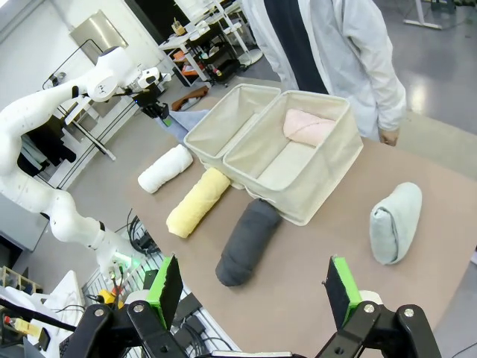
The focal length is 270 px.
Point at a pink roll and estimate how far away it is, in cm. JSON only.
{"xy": [303, 127], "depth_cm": 69.5}
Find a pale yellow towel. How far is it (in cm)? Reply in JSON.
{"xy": [199, 201], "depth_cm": 73.9}
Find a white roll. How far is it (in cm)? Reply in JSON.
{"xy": [174, 162], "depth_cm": 92.3}
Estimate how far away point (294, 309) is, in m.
0.507
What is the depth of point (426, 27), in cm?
209.5
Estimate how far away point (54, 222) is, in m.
0.744
